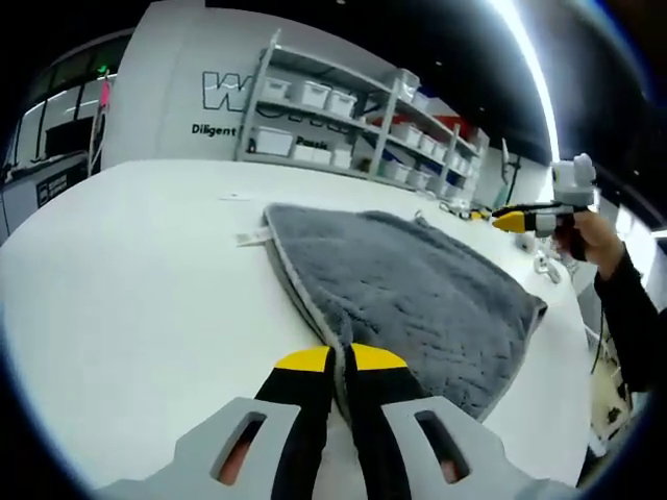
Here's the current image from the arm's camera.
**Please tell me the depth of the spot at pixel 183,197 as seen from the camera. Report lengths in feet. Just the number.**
1.0

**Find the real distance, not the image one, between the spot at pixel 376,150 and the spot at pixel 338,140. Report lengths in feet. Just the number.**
2.4

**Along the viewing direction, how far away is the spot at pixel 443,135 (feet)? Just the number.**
11.0

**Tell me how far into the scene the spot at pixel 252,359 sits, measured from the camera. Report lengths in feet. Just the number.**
0.4

